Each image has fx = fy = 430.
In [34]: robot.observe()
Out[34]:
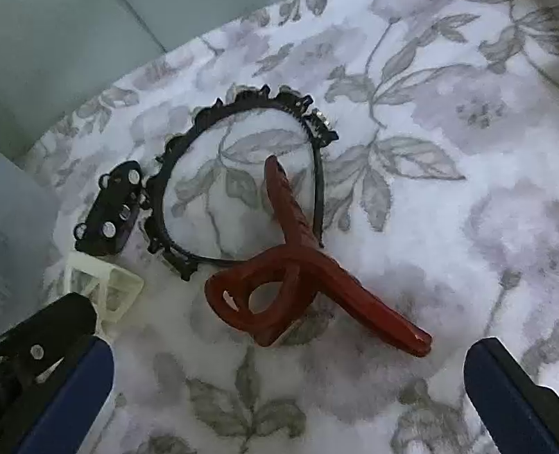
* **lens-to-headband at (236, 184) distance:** 258 mm.
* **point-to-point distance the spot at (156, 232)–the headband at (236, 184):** 59 mm.
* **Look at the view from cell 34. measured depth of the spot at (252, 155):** 263 mm.
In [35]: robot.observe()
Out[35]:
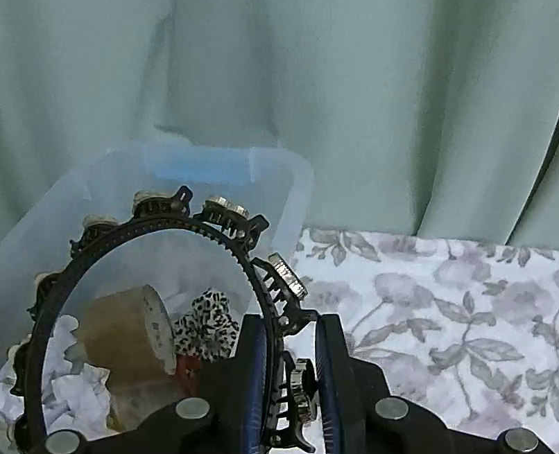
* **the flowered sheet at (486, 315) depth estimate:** 394 mm.
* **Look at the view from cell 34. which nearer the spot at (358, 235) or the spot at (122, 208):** The spot at (358, 235).
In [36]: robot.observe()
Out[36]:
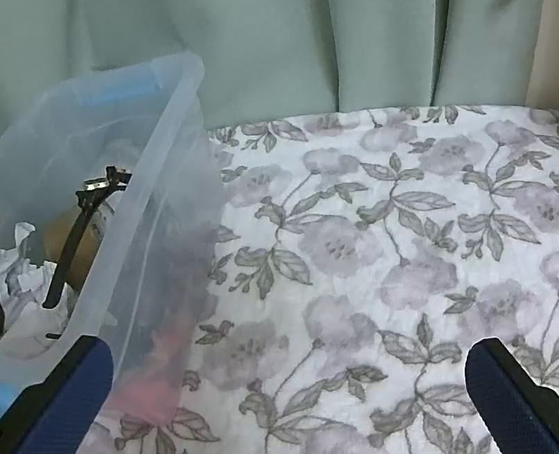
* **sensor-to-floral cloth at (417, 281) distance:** 350 mm.
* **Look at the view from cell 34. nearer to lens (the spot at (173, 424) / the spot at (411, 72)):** The spot at (173, 424).
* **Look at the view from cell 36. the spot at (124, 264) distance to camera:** 226 mm.
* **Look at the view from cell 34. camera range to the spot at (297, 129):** 256 mm.
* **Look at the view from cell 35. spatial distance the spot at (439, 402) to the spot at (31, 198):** 471 mm.
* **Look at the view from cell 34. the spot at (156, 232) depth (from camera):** 260 mm.
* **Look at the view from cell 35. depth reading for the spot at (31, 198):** 430 mm.
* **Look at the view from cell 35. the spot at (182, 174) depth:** 364 mm.
